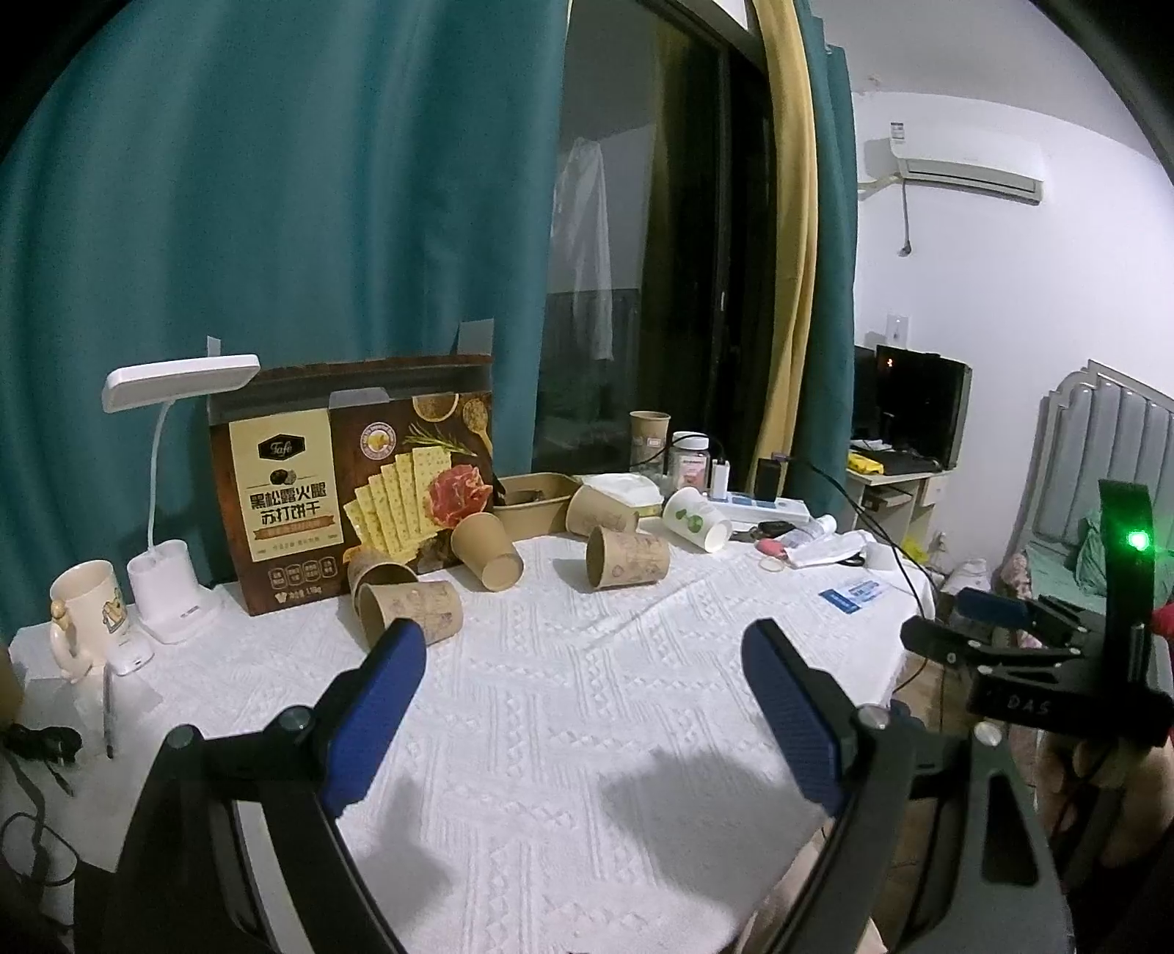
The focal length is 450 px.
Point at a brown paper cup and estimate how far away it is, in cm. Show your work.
Pixel: (483, 544)
Edges: (461, 520), (517, 581)
Span in pixels = √((517 − 461)² + (581 − 520)²) = 83 px
Real span ≈ 9.9 cm
Depth = focal length × real span ÷ span in pixels = 450 × 9.9 ÷ 83 = 53.7 cm
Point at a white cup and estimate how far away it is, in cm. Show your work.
Pixel: (690, 514)
Edges: (671, 497), (721, 547)
Span in pixels = √((721 − 671)² + (547 − 497)²) = 71 px
Real span ≈ 10.2 cm
Depth = focal length × real span ÷ span in pixels = 450 × 10.2 ÷ 71 = 64.6 cm
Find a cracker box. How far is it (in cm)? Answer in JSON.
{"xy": [328, 459], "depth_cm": 41.6}
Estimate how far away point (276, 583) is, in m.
0.407
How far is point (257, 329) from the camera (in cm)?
40.4
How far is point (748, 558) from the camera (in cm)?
60.1
